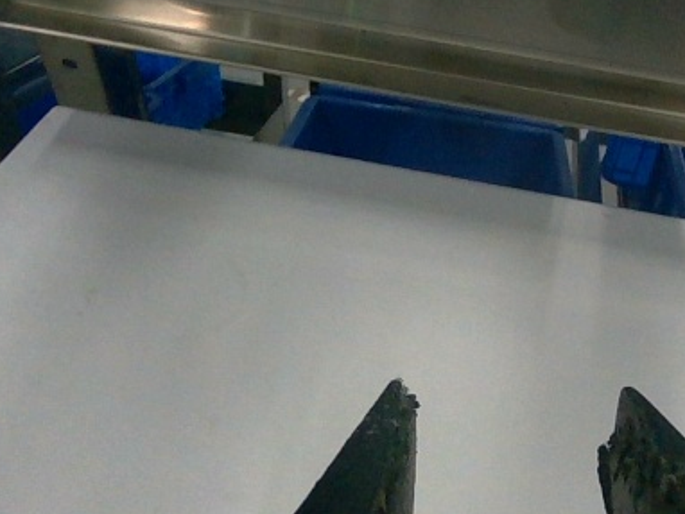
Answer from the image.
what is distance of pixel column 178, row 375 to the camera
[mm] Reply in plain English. Looks like 356 millimeters.
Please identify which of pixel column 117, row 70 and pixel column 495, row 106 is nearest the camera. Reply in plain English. Should be pixel column 495, row 106.
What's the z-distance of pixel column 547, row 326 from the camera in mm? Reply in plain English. About 362 millimeters.
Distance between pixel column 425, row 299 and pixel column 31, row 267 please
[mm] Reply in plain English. Roughly 208 millimeters.
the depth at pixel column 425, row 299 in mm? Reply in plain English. Looks like 377 millimeters.
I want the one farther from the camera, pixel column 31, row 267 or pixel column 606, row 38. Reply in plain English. Pixel column 31, row 267 is farther.
